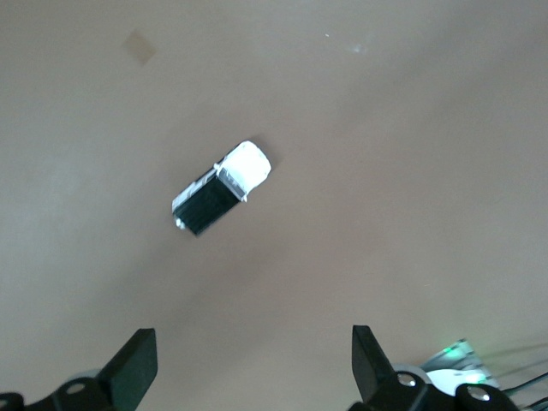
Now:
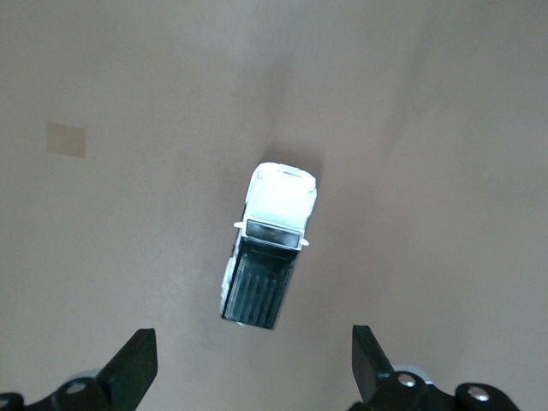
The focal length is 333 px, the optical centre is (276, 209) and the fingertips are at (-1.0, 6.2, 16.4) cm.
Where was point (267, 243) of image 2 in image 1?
[226, 186]
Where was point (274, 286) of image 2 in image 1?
[215, 211]
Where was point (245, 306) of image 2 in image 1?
[190, 214]
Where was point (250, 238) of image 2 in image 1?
[219, 178]
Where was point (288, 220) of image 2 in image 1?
[244, 181]
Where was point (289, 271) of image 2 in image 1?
[229, 208]
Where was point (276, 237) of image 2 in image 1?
[233, 185]
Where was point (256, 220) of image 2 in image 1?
[228, 170]
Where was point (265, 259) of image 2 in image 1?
[220, 194]
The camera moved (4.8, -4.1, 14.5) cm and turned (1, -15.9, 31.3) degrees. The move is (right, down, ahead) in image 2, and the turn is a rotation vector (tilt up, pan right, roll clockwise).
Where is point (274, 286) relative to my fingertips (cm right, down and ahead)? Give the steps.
In image 1: (215, 211)
Lens distortion: small
With the camera's turn undone = (215, 211) rotated by (-1, 15.9, -31.3) degrees = (315, 223)
Shift in y = 223 - 286 = -63 px
Pixels from centre = 223 - 209 = 14 px
Depth = (focal length × move down - pixels from centre × move ahead) / shift = (333 × (-4.1) - 14 × 14.5) / (-63) = (-1365.3 - 203) / (-63) = -1568.3 / (-63) = 24.9 cm
Right of the camera = (x - centre x) × depth / focal length = (274 - 276) × 24.9 / 333 = -0.1 cm
Down from the camera = (y - centre y) × depth / focal length = (286 - 209) × 24.9 / 333 = 5.8 cm
From the fingertips = (right, down, depth) - fingertips = (-0.1, 5.8, 24.9) - (-1.0, 6.2, 16.4) = (0.9, -0.4, 8.5) cm
Between the fingers? no
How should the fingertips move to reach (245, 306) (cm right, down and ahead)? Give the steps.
In image 1: (190, 214)
Lens distortion: small
With the camera's turn undone = (190, 214) rotated by (-1, 15.9, -31.3) degrees = (296, 238)
Shift in y = 238 - 306 = -68 px
Pixels from centre = 238 - 209 = 29 px
Depth = (focal length × move down - pixels from centre × move ahead) / shift = (333 × (-4.1) - 29 × 14.5) / (-68) = (-1365.3 - 420.5) / (-68) = -1785.8 / (-68) = 26.3 cm
Right of the camera = (x - centre x) × depth / focal length = (245 - 276) × 26.3 / 333 = -2.4 cm
Down from the camera = (y - centre y) × depth / focal length = (306 - 209) × 26.3 / 333 = 7.7 cm
From the fingertips = (right, down, depth) - fingertips = (-2.4, 7.7, 26.3) - (-1.0, 6.2, 16.4) = (-1.4, 1.5, 9.9) cm
Between the fingers? no
